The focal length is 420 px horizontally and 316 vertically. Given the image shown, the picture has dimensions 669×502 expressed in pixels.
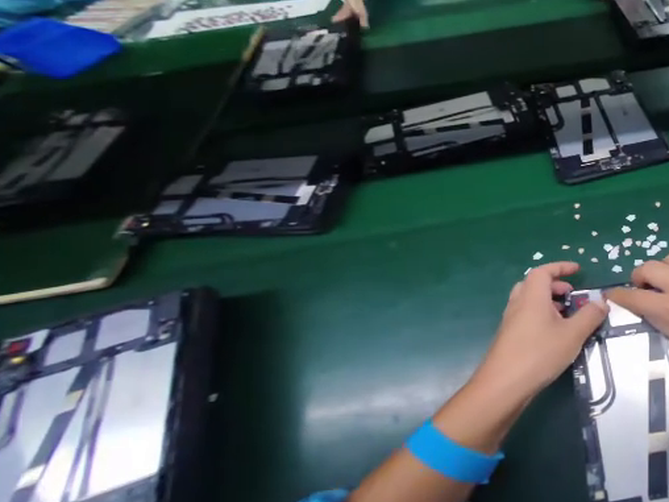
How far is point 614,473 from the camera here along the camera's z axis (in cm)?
28.7

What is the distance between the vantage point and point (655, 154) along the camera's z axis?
1.367 feet

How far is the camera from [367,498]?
31.9 cm

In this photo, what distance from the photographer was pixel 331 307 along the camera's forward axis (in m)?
0.568

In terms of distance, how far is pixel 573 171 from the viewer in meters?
0.477

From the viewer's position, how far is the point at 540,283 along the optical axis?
35.3 cm

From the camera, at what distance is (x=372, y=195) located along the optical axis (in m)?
0.635

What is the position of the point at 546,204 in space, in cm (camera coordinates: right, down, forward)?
(20.5, -6.5, 48.4)

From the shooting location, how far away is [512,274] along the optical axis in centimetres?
46.0

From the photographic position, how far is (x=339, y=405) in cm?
50.7

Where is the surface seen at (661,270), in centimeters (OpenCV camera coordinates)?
(21.4, 3.0, 27.2)
